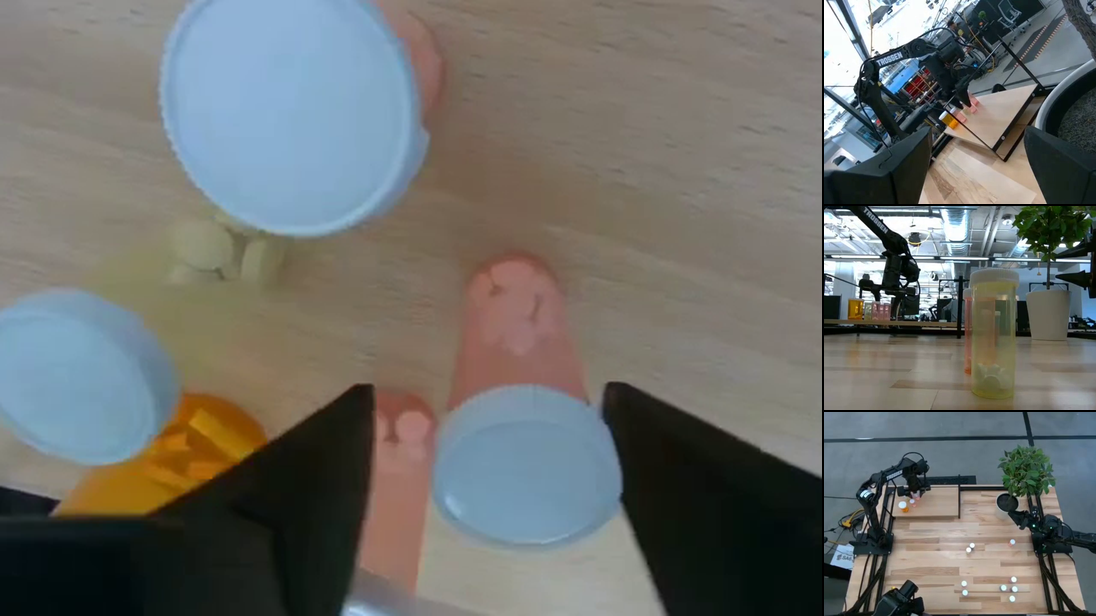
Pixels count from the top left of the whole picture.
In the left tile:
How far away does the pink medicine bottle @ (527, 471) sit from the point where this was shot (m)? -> approx. 0.075 meters
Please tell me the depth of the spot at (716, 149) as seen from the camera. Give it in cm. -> approx. 11.0 centimeters
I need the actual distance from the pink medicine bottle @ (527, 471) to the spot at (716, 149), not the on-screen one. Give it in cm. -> approx. 8.0 centimeters
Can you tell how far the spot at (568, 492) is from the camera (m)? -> approx. 0.076 meters
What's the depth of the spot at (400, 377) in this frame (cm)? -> approx. 14.6 centimeters
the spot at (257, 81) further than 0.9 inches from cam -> yes
